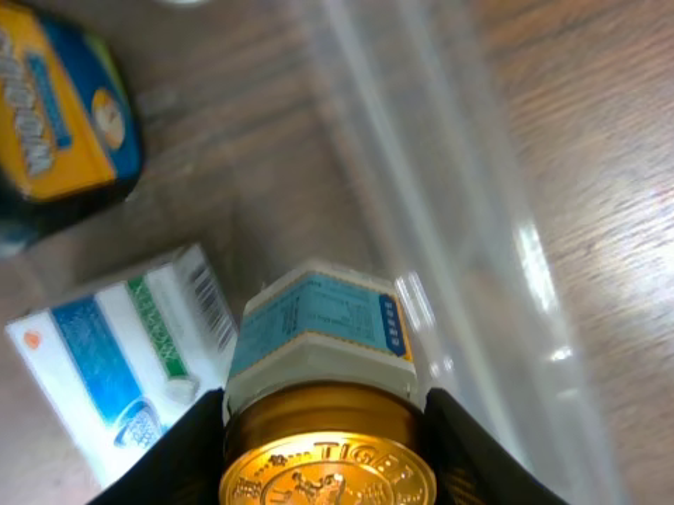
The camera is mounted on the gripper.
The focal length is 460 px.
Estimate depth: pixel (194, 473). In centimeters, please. 7.1 centimeters.
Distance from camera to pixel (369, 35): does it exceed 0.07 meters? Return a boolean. True
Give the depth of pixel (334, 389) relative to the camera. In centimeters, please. 7.8 centimeters.
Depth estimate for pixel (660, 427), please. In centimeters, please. 17.5 centimeters.
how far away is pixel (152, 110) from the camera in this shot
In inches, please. 5.4 inches.
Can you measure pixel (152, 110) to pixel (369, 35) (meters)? 0.069 meters.
